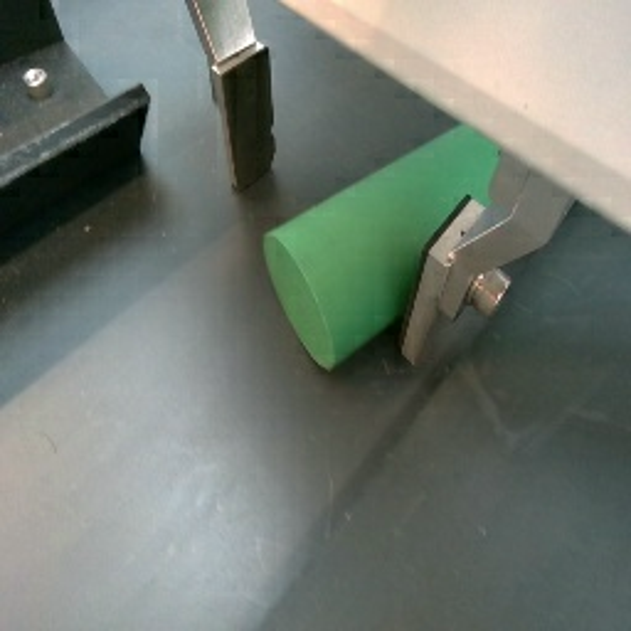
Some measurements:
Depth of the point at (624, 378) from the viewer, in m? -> 0.094
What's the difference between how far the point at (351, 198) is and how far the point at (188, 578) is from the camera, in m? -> 0.027
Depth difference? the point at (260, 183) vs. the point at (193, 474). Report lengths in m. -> 0.053
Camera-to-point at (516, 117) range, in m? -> 0.064
